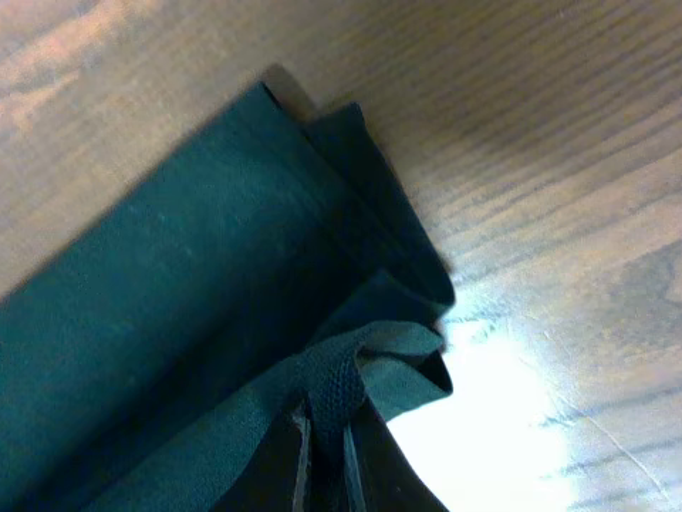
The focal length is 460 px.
I want to know how far the point at column 375, row 154 is from the camera.
18.3 cm
the depth at the point at column 532, row 451?
19.6 cm
Who's closer to the camera, the point at column 54, row 260 or the point at column 326, row 147?
the point at column 326, row 147
Distance of the point at column 3, row 24 from the lens?
20.5 cm
